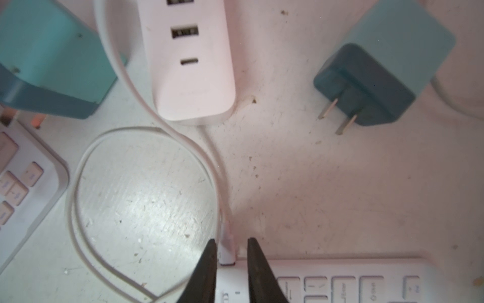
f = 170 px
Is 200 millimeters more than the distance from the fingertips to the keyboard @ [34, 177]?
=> Yep.
